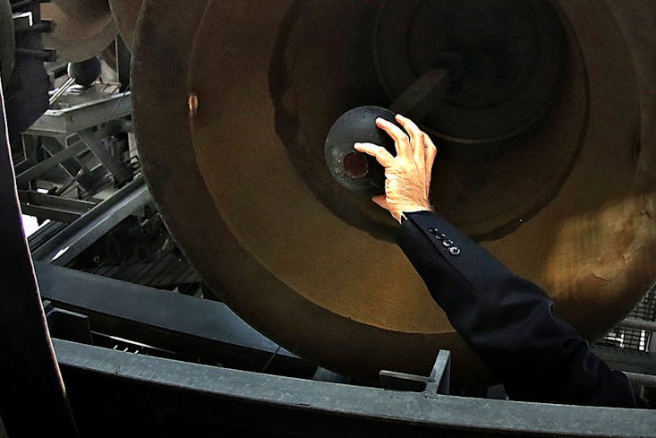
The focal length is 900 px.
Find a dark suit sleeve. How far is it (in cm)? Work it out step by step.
Location: (508, 322)
Endpoints: (402, 224), (646, 406)
Size in the image = √((646 − 402)² + (406 − 224)²) = 304 px
Physical size ≈ 49.4 cm
Distance = focal length × physical size ÷ size in the image = 900 × 49.4 ÷ 304 = 146.2 cm
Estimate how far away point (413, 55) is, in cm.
189.6
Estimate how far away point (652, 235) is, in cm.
140.0
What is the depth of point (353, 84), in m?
1.846
